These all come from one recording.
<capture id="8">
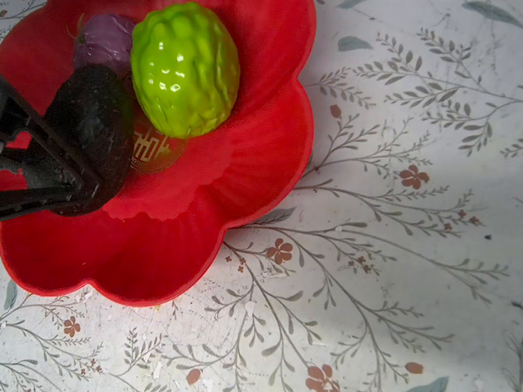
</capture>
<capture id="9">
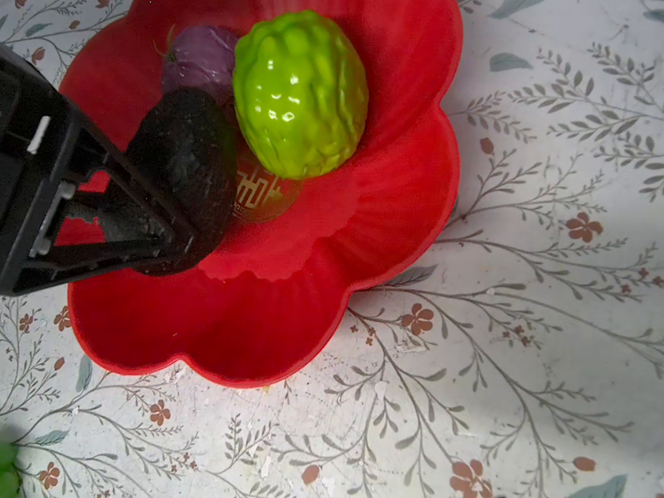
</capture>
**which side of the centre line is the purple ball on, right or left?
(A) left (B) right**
A

